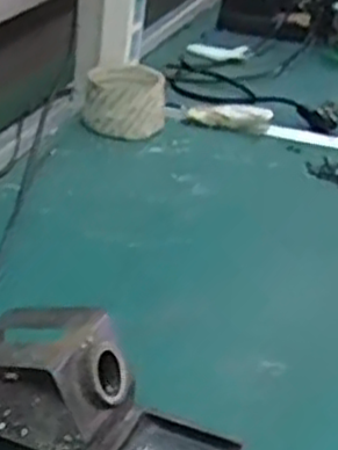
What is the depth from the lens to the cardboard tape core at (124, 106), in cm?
91.9
